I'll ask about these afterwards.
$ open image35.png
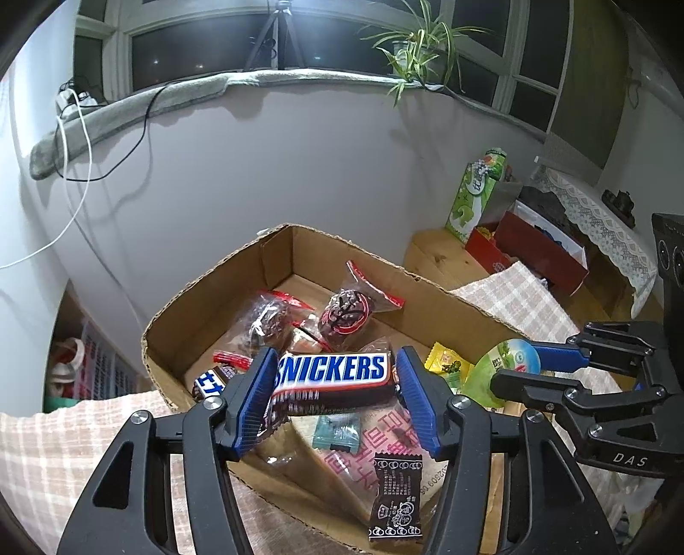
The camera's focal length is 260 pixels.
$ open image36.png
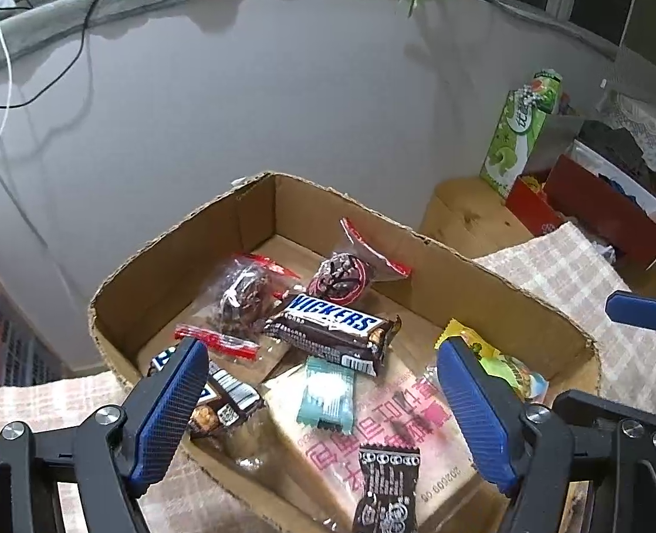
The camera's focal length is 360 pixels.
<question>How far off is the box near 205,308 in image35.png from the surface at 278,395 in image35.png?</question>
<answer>Approximately 11.4 cm.</answer>
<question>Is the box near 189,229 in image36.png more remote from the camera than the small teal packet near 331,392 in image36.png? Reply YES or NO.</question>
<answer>YES.</answer>
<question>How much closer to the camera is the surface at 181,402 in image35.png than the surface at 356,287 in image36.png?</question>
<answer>8.5 cm.</answer>
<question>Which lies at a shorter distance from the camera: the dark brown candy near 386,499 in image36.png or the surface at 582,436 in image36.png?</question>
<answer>The surface at 582,436 in image36.png.</answer>
